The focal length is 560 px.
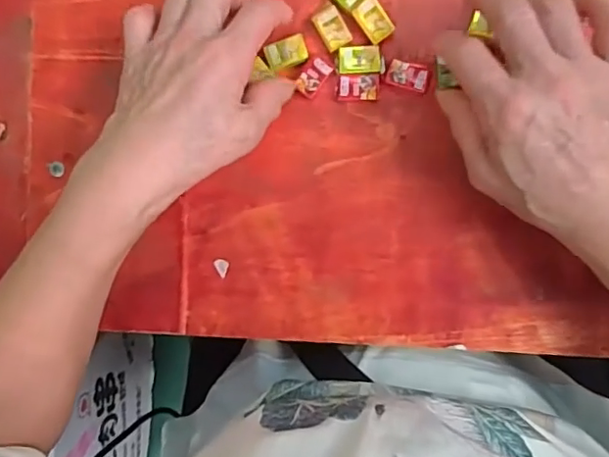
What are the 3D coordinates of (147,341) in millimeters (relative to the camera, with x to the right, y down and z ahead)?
(-293, 211, 1034)

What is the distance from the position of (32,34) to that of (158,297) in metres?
0.199

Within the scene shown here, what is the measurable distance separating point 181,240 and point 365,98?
151 mm

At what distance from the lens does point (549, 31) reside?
0.272 m

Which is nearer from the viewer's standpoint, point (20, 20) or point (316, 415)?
point (316, 415)

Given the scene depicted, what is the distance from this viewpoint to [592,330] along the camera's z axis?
1.120ft

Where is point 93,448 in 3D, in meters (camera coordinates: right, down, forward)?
(-0.329, 0.342, 0.865)

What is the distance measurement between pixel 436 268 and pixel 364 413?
10.8 cm

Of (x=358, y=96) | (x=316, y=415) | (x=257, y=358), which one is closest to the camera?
(x=316, y=415)

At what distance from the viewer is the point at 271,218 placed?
0.361 metres

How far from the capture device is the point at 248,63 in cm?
29.9

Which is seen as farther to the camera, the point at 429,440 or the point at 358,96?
the point at 358,96

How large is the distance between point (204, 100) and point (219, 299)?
14.0cm

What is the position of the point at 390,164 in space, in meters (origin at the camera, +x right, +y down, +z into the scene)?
(0.055, -0.041, 0.354)

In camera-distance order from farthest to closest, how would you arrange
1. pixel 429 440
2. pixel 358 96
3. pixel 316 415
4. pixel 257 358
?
pixel 257 358 > pixel 358 96 > pixel 316 415 > pixel 429 440

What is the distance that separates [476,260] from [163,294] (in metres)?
0.204

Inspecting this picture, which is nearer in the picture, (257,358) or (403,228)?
(403,228)

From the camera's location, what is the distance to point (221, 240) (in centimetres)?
36.7

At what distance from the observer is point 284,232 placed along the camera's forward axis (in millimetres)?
361

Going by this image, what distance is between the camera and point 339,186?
35.7 centimetres

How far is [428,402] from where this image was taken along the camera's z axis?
303mm

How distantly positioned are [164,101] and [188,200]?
0.097 metres

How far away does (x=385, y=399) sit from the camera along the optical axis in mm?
300
